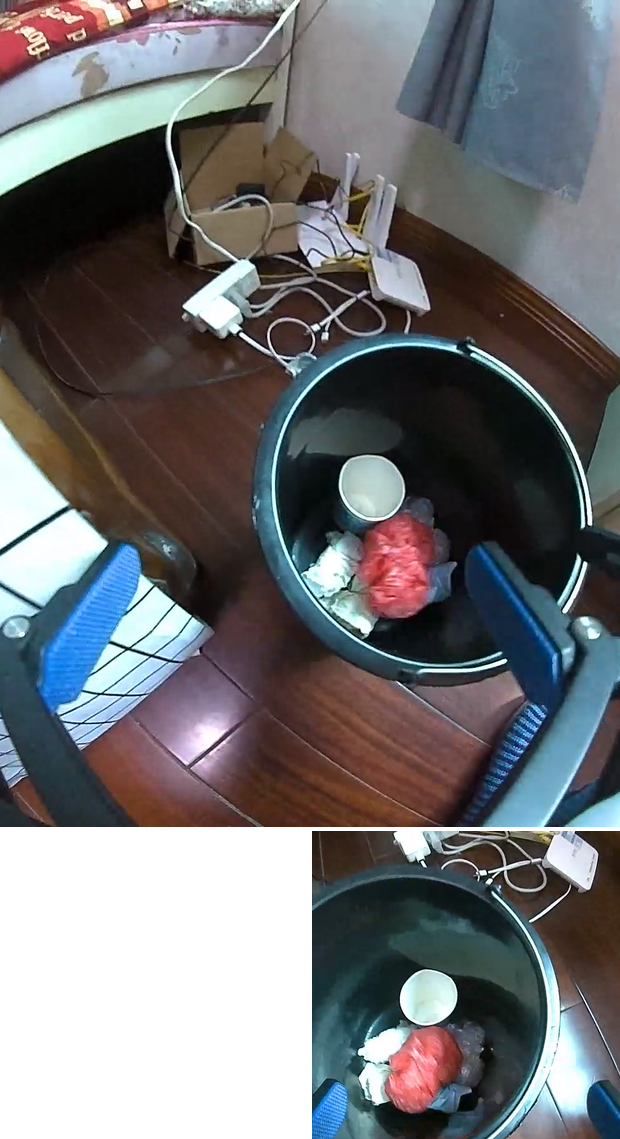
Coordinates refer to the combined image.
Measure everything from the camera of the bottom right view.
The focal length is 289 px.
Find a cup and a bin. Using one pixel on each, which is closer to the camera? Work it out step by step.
Cup: at (428, 997), depth ≈ 35.4 cm
Bin: at (538, 966), depth ≈ 20.0 cm
Comparison: 20.0 < 35.4
Answer: bin
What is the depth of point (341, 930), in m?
0.255
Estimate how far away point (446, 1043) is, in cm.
33.8
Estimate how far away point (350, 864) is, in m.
0.551
